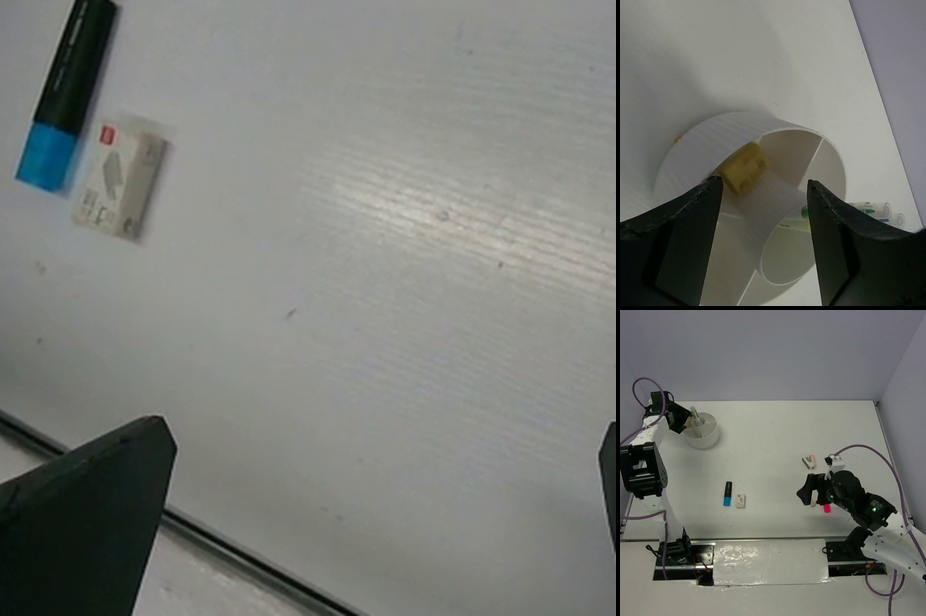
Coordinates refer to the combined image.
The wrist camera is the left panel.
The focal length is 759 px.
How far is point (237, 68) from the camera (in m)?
0.36
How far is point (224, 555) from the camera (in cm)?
35.2
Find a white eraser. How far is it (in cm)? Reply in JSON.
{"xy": [117, 177], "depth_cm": 36.7}
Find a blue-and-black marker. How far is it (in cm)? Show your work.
Pixel: (64, 88)
Edge pixels: (44, 84), (91, 98)
Size in pixels = sqrt((91 - 44)^2 + (98 - 84)^2) = 49 px
Actual size ≈ 2.4 cm
Distance = focal length * actual size / size in pixels = 759 * 2.4 / 49 = 37.2 cm
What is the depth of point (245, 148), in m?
0.35
